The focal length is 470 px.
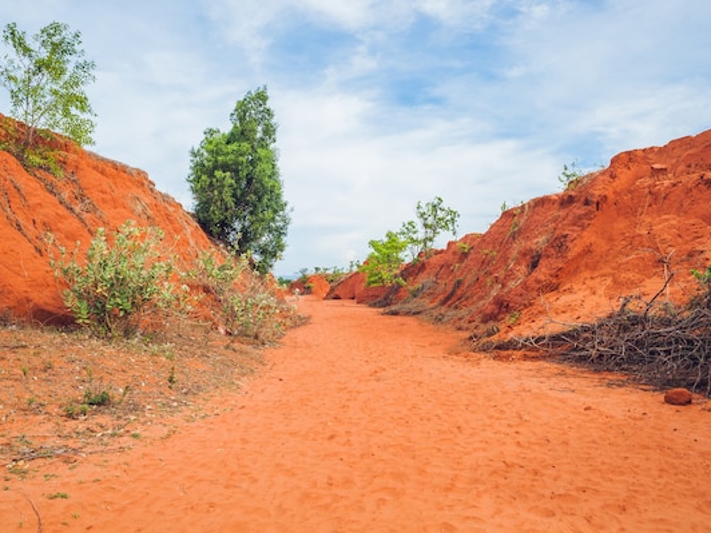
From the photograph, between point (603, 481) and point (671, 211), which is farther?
point (671, 211)

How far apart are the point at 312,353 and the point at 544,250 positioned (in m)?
8.20

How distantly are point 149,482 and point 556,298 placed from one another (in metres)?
11.2

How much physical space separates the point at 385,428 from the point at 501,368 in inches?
176

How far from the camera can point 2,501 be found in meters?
3.59

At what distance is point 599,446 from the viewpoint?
5.11 meters

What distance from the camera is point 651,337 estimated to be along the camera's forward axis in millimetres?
8159

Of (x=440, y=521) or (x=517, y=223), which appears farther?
(x=517, y=223)

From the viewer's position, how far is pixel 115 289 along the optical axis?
860 cm

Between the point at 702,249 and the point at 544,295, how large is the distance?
12.5ft

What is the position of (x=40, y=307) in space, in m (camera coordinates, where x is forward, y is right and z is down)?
(8.66, -5.83, 0.77)

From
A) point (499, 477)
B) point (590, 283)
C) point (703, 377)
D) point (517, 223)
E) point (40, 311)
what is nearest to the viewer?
point (499, 477)

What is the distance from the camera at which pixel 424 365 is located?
10296mm

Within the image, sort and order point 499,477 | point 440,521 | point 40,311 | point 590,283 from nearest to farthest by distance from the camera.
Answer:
point 440,521
point 499,477
point 40,311
point 590,283

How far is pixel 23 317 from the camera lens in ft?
27.4

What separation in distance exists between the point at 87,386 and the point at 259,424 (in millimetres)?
2348

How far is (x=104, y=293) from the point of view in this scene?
8.56 metres

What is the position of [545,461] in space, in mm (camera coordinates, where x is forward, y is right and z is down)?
(4814, 1940, 1988)

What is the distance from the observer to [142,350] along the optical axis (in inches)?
326

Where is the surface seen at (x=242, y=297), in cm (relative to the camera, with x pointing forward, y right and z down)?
(1267, -305, 83)

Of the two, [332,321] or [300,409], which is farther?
[332,321]

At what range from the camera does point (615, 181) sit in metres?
14.9

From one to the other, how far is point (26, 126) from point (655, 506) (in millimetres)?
13364
